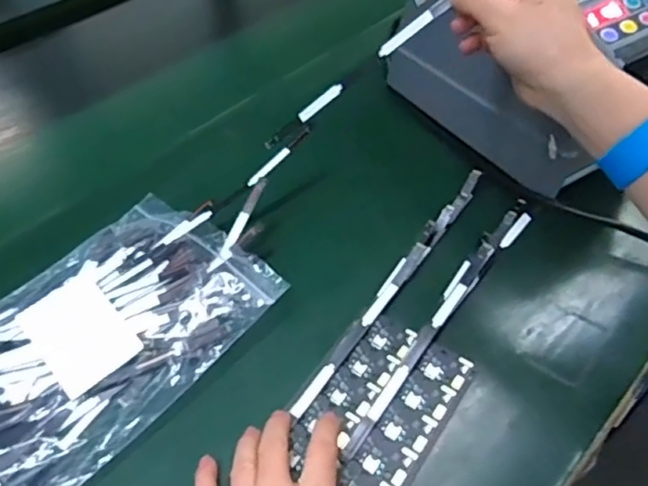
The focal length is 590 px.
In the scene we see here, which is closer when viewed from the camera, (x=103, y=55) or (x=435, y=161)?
(x=435, y=161)

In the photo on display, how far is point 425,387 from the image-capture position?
340mm

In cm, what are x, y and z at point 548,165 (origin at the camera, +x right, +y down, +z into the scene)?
(15.8, -5.5, 42.3)

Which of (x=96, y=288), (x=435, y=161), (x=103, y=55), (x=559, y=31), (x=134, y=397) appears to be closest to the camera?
(x=559, y=31)

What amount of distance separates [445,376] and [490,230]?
0.12 m

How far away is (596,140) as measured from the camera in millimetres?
303

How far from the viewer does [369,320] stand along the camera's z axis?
36.9 centimetres

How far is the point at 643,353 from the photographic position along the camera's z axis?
35.6 cm

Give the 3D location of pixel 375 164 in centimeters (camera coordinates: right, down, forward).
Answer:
(4.6, -7.0, 52.7)

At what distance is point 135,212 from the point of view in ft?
1.43

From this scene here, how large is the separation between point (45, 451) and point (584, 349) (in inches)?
12.43

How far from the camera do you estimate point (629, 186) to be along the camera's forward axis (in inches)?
11.96

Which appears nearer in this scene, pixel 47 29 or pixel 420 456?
pixel 420 456

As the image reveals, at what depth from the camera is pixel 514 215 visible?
424 millimetres

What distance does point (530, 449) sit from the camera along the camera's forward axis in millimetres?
315

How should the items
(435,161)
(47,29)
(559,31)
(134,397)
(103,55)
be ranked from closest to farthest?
(559,31) → (134,397) → (435,161) → (47,29) → (103,55)

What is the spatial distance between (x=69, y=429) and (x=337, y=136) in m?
0.35

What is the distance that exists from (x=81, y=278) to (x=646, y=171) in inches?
13.12

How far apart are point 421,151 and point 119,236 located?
0.840ft

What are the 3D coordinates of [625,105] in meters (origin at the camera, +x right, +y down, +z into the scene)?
(0.143, -0.065, 0.286)

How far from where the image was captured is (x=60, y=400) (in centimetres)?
33.1

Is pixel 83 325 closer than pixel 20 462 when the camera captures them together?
No

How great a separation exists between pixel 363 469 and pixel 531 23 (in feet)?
0.79
